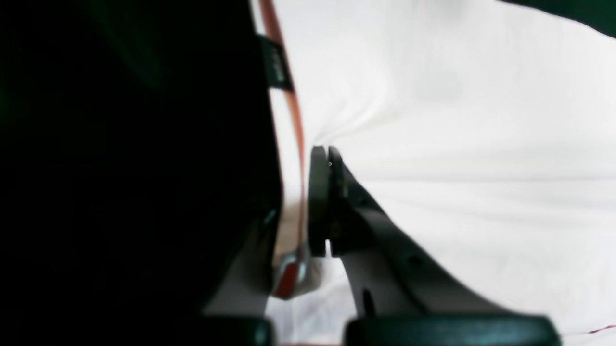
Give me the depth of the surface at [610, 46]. I'd estimate 5.9 inches.
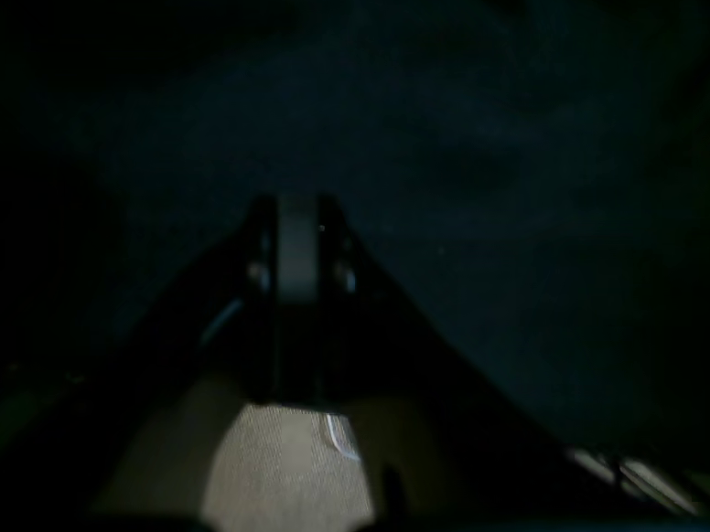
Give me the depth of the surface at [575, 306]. I'd estimate 7.1 inches.
